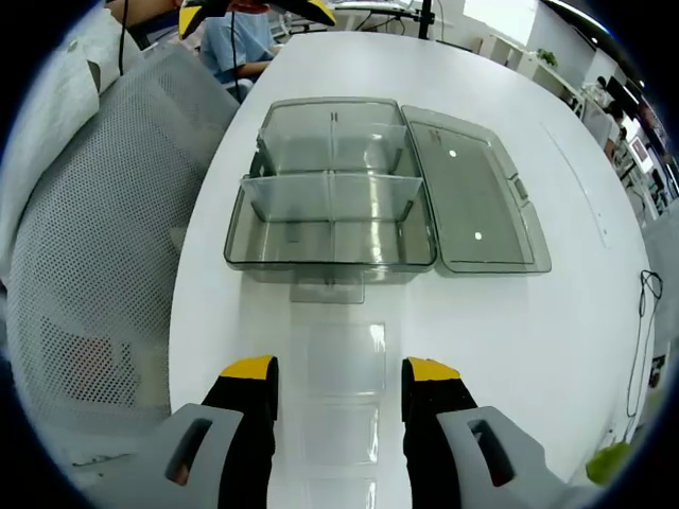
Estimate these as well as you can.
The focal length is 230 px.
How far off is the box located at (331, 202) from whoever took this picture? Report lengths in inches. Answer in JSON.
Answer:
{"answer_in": 5.9}
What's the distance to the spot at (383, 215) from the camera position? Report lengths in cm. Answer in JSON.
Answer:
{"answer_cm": 16.6}
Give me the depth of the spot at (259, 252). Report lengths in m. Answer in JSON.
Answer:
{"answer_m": 0.158}
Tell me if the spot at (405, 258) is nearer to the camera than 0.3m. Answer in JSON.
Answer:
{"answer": true}
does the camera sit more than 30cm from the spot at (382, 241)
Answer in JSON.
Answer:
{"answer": false}
